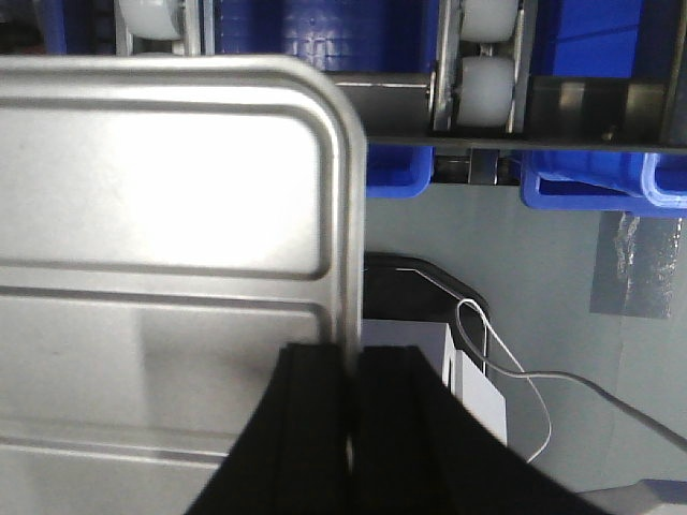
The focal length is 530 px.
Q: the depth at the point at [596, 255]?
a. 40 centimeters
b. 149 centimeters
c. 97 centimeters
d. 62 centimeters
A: c
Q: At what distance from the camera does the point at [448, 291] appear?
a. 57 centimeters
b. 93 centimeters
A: b
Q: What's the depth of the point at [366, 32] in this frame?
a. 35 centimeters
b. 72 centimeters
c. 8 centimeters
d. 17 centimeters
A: b
